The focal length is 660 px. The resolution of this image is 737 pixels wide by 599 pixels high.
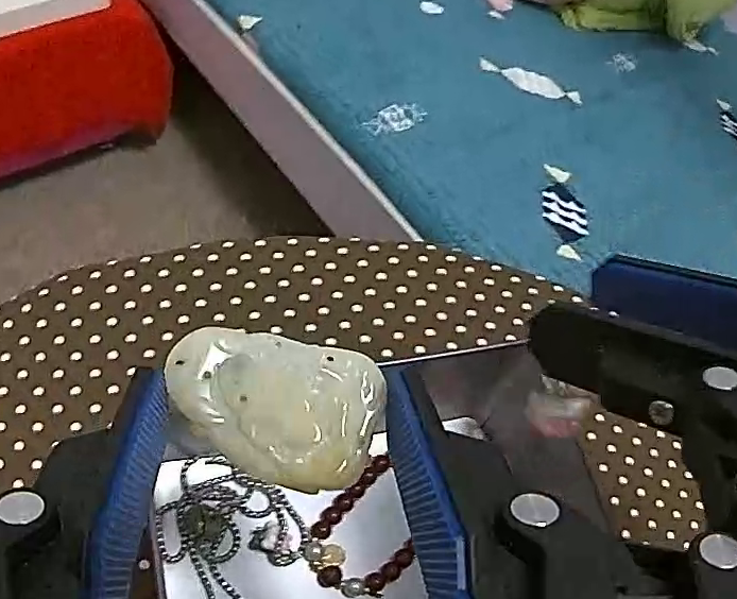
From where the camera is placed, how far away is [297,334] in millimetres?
298

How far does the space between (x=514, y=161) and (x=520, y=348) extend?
2.183 feet

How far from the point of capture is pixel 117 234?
1.163m

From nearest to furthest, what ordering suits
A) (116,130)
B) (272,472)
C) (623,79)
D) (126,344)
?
(272,472)
(126,344)
(623,79)
(116,130)

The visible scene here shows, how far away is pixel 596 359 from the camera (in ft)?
0.435

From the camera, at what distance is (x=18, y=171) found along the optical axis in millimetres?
1178

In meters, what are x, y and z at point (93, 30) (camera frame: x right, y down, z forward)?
(-0.471, -0.464, 0.989)

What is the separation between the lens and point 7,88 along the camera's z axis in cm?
95.2

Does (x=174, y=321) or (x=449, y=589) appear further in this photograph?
(x=174, y=321)

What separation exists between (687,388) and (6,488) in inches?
9.35

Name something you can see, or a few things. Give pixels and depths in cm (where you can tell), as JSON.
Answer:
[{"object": "brown polka-dot table", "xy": [21, 387], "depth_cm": 24.9}, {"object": "blue cover", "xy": [487, 47], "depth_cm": 102.0}, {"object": "dark red bead bracelet", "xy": [370, 545]}, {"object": "red stool", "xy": [30, 90], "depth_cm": 99.0}, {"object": "grey bead chain", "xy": [217, 545]}, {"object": "pale carved jade pendant", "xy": [275, 404], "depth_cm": 12.0}]

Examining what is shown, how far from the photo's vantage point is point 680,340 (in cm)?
12.0

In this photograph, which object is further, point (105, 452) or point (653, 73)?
point (653, 73)

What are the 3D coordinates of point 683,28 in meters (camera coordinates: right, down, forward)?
(0.664, -0.523, 1.139)

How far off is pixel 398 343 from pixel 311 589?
123mm

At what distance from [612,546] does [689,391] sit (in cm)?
4.6

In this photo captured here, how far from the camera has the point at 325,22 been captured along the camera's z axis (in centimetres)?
96.1

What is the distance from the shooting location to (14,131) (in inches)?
40.46
